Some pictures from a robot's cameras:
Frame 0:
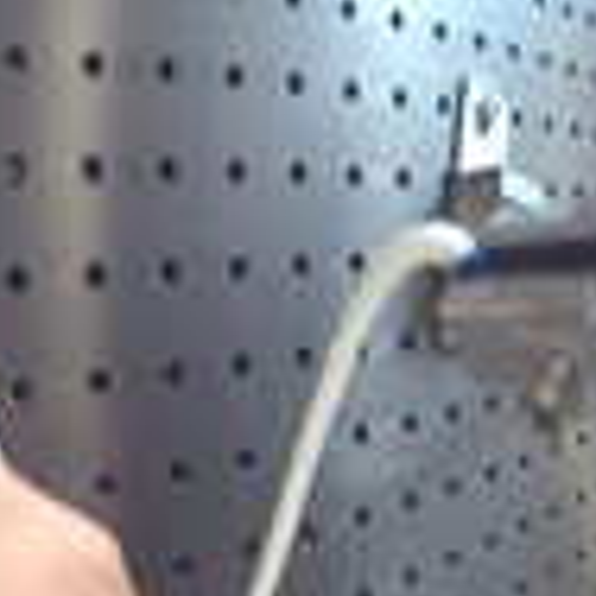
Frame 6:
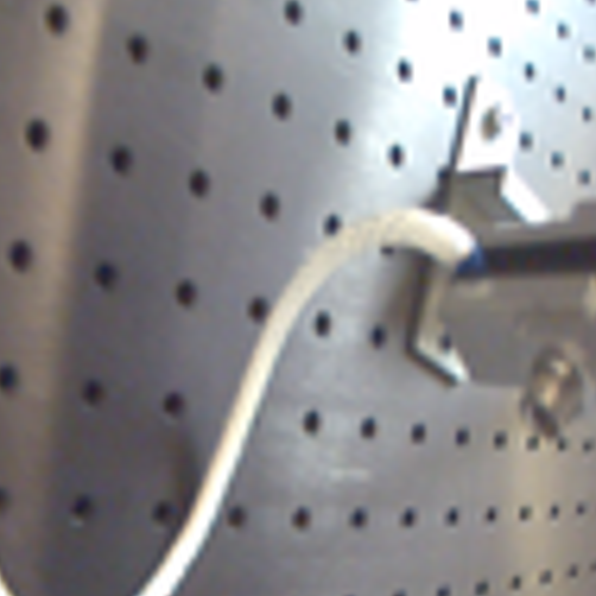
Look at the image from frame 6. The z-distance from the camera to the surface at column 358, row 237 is 15.3 cm.
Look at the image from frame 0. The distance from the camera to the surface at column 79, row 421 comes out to 19.3 cm.
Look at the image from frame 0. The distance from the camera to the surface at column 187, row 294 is 21.3 cm.
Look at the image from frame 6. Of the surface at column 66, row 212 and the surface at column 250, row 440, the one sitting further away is the surface at column 250, row 440.
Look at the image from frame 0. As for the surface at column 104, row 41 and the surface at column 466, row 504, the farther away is the surface at column 466, row 504.
